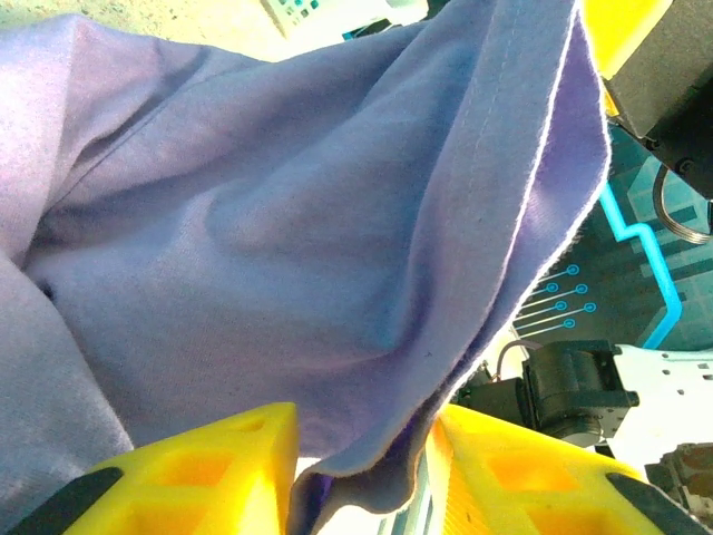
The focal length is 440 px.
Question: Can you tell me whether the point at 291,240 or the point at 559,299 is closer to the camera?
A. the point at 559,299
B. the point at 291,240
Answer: B

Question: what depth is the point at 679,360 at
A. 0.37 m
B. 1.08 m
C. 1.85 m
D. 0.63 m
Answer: A

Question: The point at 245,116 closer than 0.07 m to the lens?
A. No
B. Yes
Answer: A

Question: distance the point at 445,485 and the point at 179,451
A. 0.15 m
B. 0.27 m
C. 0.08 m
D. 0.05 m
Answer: D

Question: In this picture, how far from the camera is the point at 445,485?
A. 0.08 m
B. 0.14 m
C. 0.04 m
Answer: A

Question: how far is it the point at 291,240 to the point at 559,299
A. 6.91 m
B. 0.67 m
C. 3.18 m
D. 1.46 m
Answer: B

